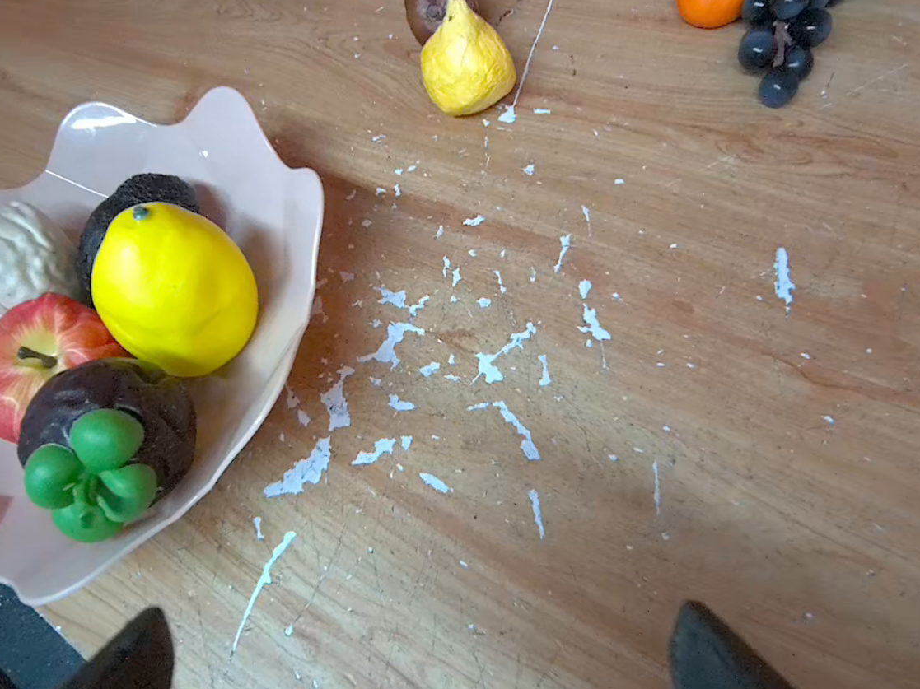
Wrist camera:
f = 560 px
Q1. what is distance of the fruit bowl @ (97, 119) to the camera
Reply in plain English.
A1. Depth: 13 inches.

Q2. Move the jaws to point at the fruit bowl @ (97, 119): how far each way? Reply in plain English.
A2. Move 7 inches to the left and 1 inch up to align with the fruit bowl @ (97, 119).

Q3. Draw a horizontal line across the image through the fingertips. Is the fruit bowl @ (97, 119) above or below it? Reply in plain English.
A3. The fruit bowl @ (97, 119) appears above the fingertips in the image.

